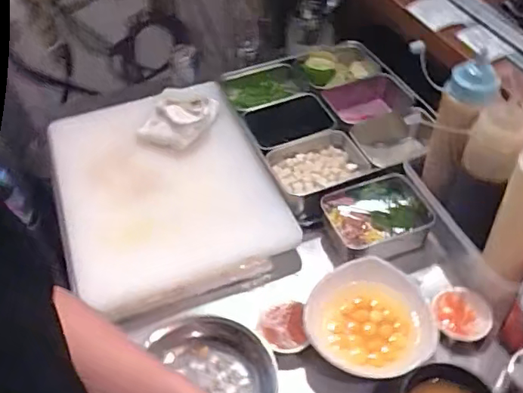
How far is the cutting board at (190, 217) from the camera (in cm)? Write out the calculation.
Edges: (70, 284), (294, 215)
True span ≈ 35.7 cm
Apparent span = √((294 − 70)² + (284 − 215)²) = 234 px
Focal length ≈ 540 px
Distance = focal length × true span ÷ apparent span = 540 × 35.7 ÷ 234 = 82.4 cm
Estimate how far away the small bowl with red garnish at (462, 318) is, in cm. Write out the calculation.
Edges: (433, 314), (492, 314)
True span ≈ 7.3 cm
Apparent span = 492 − 433 = 59 px
Distance = focal length × true span ÷ apparent span = 540 × 7.3 ÷ 59 = 66.8 cm
